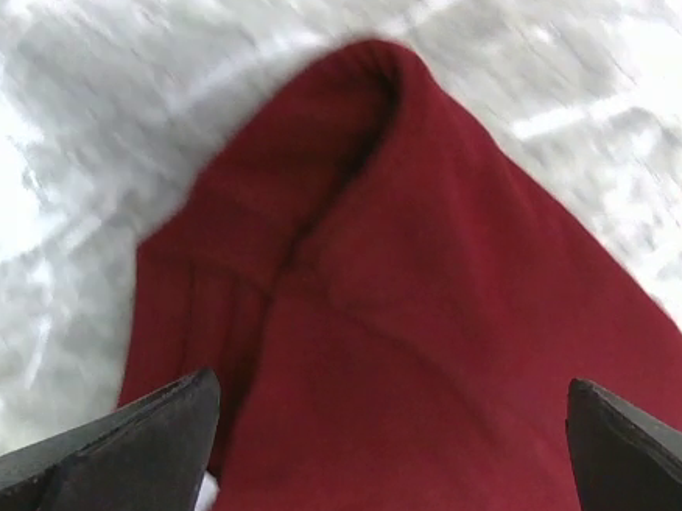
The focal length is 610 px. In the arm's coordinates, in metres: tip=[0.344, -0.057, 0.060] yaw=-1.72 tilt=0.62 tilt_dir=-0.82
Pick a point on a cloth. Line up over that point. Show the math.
Cloth: at (393, 301)
Spot straight below the gripper: (335, 321)
Gap right in the image ~ 0.018 m
Gap up in the image ~ 0.005 m
Image right, in the arm's axes = (cos(yaw), sin(yaw)) = (cos(-1.72), sin(-1.72)) = (-0.149, -0.989)
Image up, in the arm's axes = (-sin(yaw), cos(yaw)) = (0.989, -0.149)
Move = gap right * image right + gap up * image up = 0.018 * (-0.149, -0.989) + 0.005 * (0.989, -0.149) = (0.002, -0.019) m
Target = tip + move = (0.344, -0.057) + (0.002, -0.019) = (0.346, -0.076) m
Distance to move = sqrt(0.002**2 + (-0.019)**2) = 0.019 m
Lined up already (within 0.02 m)? 0.019 < 0.02, so yes
